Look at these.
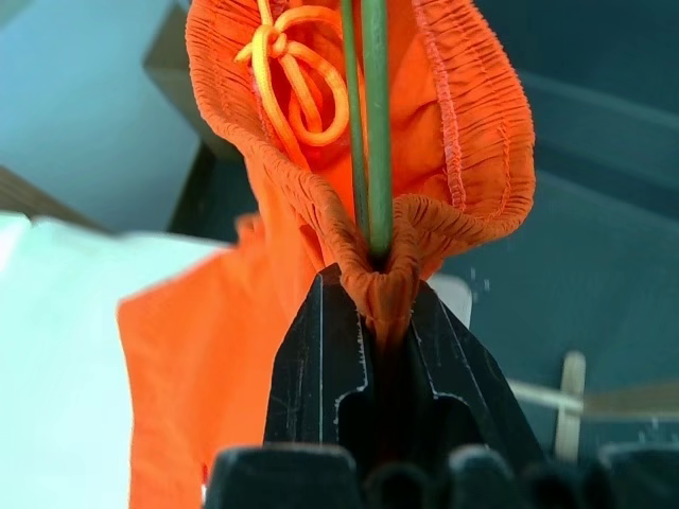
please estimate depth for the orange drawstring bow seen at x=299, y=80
5.5in.
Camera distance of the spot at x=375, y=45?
2.6in.
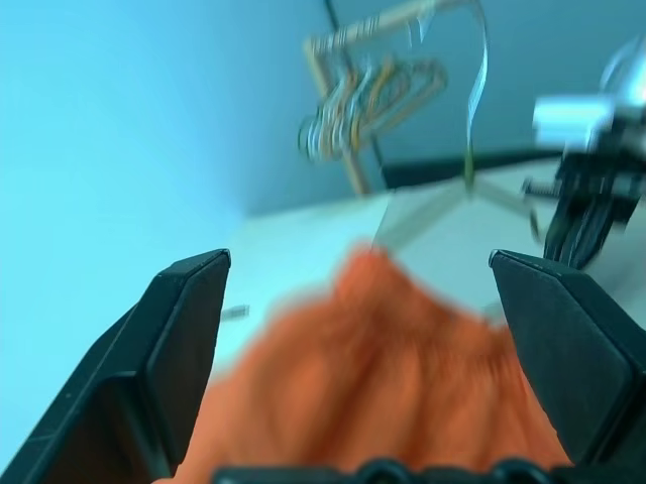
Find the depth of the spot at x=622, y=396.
2.4in.
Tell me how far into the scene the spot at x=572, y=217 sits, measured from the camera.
12.5in.
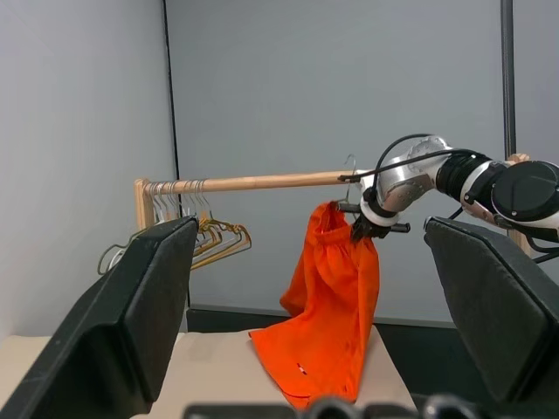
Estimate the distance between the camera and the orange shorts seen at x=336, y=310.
25.4in.
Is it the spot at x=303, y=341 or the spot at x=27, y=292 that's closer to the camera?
The spot at x=303, y=341.
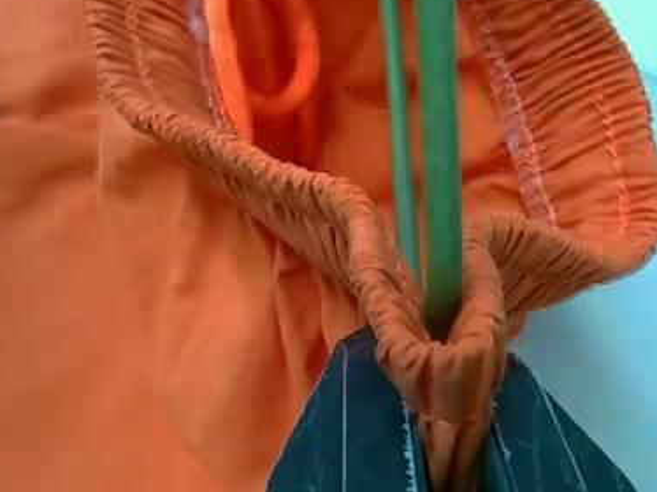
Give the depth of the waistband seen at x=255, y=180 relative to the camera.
4.2in.
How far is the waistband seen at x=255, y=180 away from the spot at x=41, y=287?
4.2in.
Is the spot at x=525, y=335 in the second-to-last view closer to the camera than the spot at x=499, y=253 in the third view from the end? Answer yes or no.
Yes.
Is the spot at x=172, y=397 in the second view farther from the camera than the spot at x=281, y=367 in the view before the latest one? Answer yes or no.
No.
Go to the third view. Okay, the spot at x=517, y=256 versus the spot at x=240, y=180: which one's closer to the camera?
The spot at x=517, y=256.
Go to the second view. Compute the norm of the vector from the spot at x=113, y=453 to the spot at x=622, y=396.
3.2in.
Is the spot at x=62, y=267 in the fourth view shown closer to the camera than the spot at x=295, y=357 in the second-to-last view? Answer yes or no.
Yes.
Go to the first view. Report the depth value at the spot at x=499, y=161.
5.0in.
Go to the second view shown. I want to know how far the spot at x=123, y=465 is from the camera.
2.5in.
